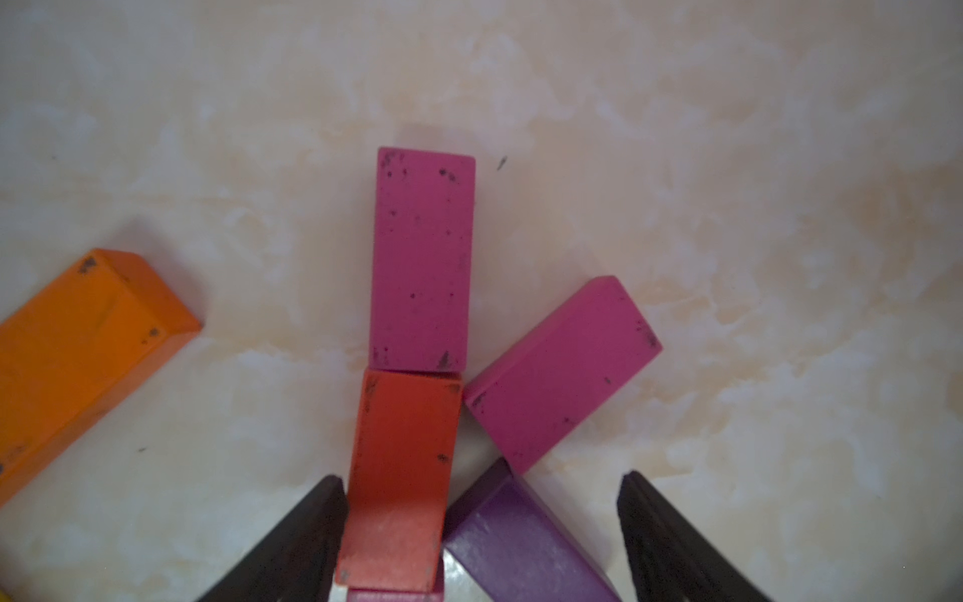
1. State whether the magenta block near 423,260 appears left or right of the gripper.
left
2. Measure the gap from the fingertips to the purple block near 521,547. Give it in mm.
28
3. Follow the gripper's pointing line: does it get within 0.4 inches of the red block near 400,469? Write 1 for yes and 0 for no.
0
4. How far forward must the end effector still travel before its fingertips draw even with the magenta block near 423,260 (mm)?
32
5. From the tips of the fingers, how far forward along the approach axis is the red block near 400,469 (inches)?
0.3
